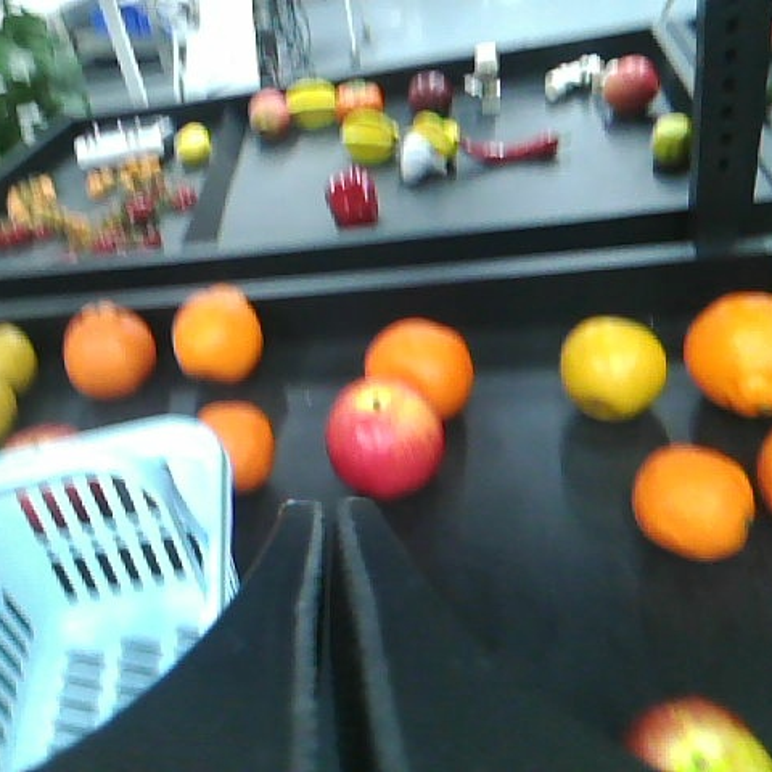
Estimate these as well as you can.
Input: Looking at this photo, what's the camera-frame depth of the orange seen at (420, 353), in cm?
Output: I'd say 69.2 cm.
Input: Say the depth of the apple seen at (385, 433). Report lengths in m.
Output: Roughly 0.624 m.
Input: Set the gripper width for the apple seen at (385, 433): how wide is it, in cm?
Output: 9.9 cm or so.
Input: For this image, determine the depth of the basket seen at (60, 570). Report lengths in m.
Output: Looks like 0.600 m.
